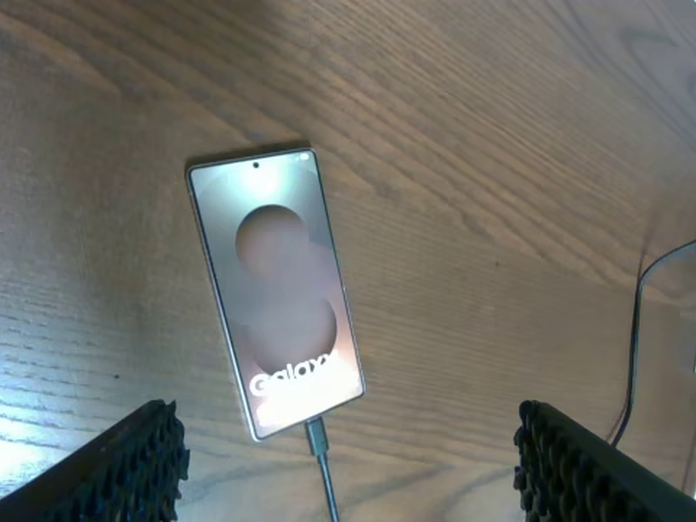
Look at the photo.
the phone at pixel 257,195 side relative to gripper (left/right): Left
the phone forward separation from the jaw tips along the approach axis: 18.7 centimetres
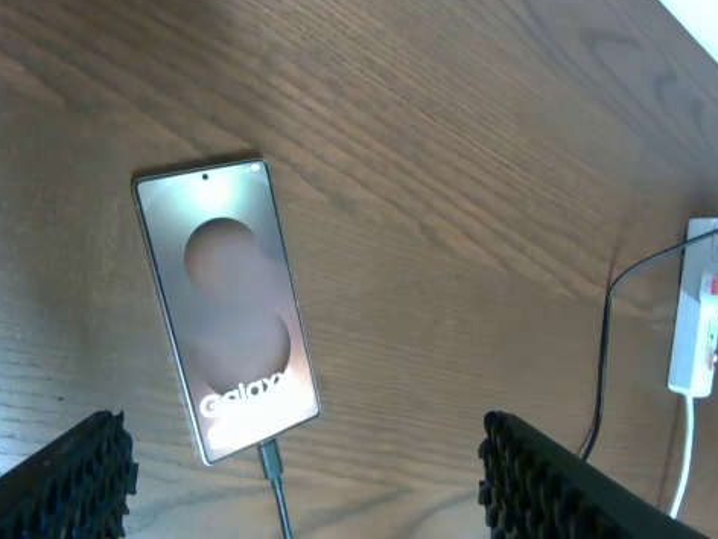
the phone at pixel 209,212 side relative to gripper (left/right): Left
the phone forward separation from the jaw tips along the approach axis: 18.6 centimetres
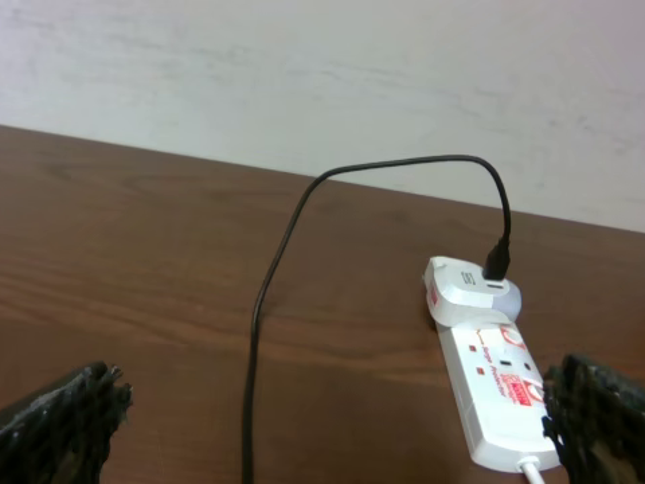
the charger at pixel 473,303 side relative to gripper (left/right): Right
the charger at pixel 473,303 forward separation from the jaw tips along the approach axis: 21.1 centimetres
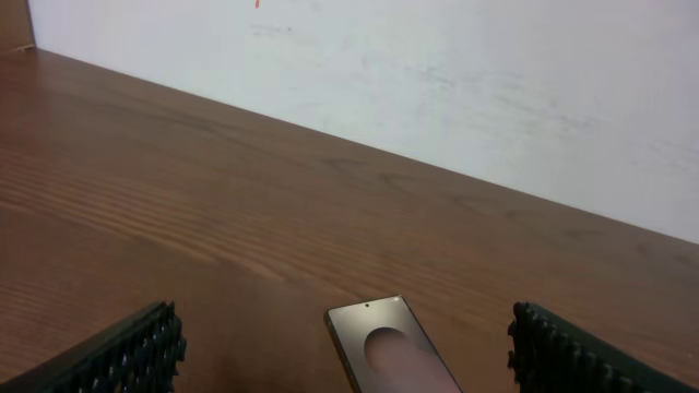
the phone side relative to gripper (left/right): Right
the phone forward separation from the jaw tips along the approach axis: 11.7 centimetres
